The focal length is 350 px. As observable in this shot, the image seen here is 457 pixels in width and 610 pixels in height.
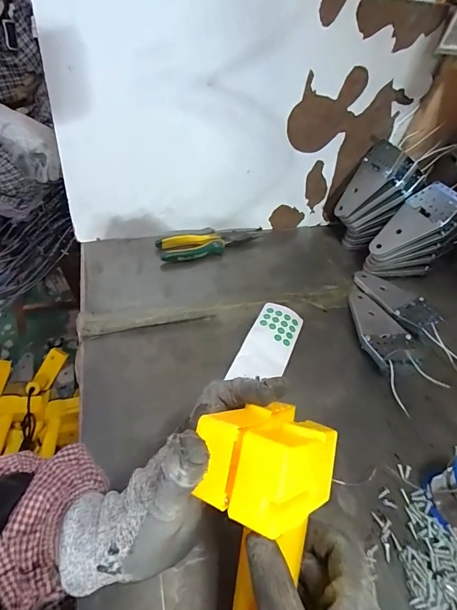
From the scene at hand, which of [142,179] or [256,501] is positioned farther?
[142,179]

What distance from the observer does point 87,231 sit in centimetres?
54.4

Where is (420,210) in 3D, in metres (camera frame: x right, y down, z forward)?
(0.297, -0.151, 0.552)

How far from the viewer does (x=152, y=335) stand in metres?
0.459

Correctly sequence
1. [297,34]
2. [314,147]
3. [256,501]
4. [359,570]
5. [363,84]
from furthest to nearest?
[314,147], [363,84], [297,34], [359,570], [256,501]

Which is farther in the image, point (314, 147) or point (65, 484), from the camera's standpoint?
point (314, 147)

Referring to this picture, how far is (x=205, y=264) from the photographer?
1.846 feet

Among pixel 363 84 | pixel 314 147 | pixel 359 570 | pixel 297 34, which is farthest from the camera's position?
pixel 314 147

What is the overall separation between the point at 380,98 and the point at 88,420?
0.592 meters

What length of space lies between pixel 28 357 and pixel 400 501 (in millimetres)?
925

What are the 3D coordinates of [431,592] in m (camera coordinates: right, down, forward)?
(0.171, 0.242, 0.338)

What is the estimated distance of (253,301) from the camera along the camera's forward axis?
1.731 ft

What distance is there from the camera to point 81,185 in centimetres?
48.7

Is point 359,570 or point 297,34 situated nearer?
point 359,570

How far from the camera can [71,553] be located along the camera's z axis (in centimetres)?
24.0

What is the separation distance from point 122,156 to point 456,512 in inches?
22.13

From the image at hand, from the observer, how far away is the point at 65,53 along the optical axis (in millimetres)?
358

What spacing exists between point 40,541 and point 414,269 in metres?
0.606

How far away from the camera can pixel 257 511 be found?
0.619 feet

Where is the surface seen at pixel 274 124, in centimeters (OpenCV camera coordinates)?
(6.6, -26.4, 48.9)

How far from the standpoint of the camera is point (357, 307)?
0.542m

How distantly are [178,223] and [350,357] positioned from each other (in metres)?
0.337

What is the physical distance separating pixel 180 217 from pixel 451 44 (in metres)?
0.431
